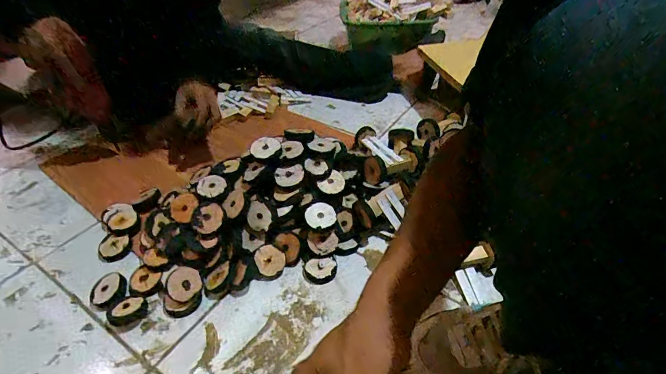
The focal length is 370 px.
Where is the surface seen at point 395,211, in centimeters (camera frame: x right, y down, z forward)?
(10.4, 4.0, 61.1)

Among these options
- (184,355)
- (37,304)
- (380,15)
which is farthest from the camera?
(380,15)

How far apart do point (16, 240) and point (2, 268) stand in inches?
2.48

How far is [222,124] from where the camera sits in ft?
2.84

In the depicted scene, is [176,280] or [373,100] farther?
[373,100]

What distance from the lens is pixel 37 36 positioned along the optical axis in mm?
608

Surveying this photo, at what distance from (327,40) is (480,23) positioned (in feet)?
1.89

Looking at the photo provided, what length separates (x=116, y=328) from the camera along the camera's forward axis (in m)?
0.51

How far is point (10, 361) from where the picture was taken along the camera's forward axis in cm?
47.4

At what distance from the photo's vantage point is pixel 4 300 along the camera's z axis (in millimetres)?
536

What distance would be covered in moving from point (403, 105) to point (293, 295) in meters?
0.61

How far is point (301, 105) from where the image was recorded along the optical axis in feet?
3.17

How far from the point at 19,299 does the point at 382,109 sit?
79.9 cm

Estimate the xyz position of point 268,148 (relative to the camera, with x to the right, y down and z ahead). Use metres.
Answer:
(-0.102, -0.062, 0.586)

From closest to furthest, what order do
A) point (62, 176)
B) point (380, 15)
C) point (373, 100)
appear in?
point (62, 176) < point (373, 100) < point (380, 15)

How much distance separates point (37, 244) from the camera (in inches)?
24.39

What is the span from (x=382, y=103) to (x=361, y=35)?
19.8 cm

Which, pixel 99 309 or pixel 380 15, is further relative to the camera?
pixel 380 15

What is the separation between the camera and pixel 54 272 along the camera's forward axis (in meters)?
0.58

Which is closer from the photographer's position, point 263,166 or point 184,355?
point 184,355

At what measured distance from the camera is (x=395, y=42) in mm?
1018

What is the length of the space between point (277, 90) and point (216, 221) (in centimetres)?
52.5

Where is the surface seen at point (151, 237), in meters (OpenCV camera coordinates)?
(-0.285, 0.079, 0.581)
